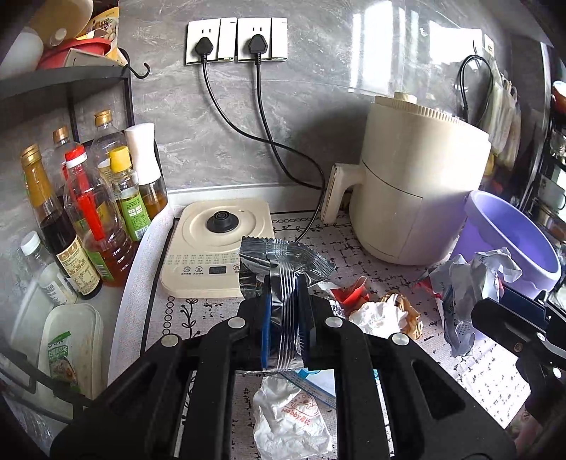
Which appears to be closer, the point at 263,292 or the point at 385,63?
the point at 263,292

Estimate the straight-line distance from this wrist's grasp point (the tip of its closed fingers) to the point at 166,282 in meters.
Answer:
0.205

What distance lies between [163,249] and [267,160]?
26.2cm

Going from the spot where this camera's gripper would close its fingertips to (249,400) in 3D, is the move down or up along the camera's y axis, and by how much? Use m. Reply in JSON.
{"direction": "down", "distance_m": 0.145}

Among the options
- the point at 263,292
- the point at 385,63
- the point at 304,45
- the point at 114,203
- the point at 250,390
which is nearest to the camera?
the point at 263,292

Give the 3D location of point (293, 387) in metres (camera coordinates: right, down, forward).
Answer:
(0.011, 0.159, 0.173)

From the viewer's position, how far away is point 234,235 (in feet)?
1.134

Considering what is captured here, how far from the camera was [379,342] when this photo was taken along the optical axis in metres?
0.069

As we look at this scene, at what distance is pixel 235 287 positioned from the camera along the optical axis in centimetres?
26.2

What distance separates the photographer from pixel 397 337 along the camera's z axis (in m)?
0.065

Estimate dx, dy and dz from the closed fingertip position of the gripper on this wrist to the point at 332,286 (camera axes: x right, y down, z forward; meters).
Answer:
(0.072, 0.050, 0.170)

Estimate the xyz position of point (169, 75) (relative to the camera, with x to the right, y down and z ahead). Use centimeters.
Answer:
(-20.1, -27.0, 28.1)

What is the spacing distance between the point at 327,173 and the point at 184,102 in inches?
12.83

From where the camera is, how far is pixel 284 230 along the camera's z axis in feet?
1.342

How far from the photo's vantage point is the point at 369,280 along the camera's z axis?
0.309 meters

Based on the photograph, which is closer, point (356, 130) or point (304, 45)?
point (304, 45)

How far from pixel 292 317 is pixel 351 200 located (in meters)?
0.359

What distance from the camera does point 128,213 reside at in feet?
0.950

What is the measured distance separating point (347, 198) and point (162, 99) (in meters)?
0.435

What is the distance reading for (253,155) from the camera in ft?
1.344

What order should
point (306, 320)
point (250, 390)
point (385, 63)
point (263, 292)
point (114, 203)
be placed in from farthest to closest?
point (385, 63) > point (114, 203) > point (250, 390) > point (263, 292) > point (306, 320)

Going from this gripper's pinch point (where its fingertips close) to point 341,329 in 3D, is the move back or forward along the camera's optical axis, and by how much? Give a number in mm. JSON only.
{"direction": "back", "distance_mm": 58}

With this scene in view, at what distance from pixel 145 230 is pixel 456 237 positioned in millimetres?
541

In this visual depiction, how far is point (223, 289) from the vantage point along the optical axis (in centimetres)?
26.0

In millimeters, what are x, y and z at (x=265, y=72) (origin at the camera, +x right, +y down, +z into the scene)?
(-30, -273, 316)

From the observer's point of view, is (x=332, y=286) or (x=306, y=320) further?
(x=332, y=286)

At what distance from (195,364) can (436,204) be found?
0.324m
